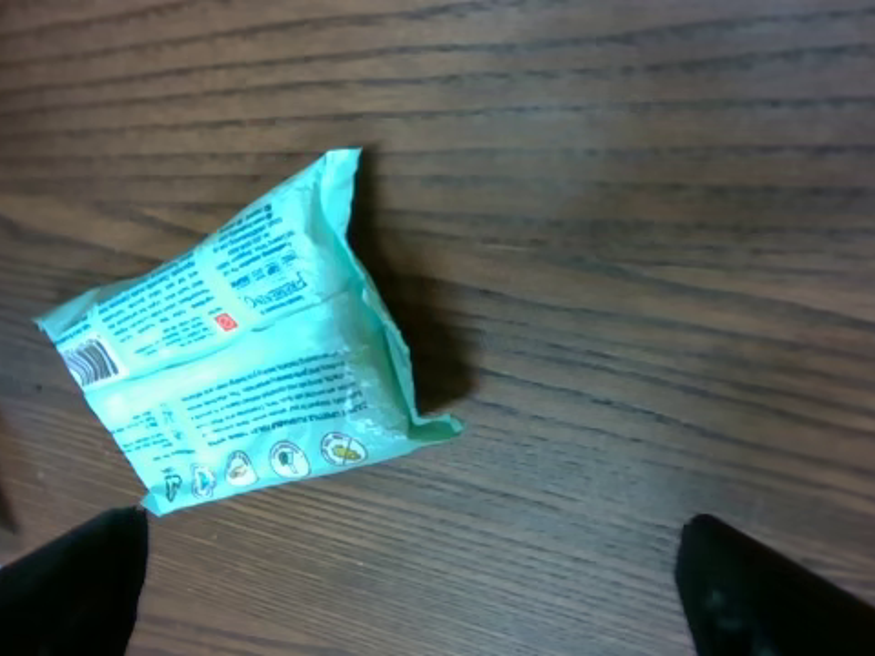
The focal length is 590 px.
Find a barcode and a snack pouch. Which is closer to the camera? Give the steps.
Barcode: pixel (90, 363), depth ≈ 18.0 cm
Snack pouch: pixel (236, 354), depth ≈ 15.9 cm
Comparison: 15.9 < 18.0
Closer to the camera: snack pouch
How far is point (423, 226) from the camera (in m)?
0.151
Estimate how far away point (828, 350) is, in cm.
13.2
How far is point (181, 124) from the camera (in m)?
0.162
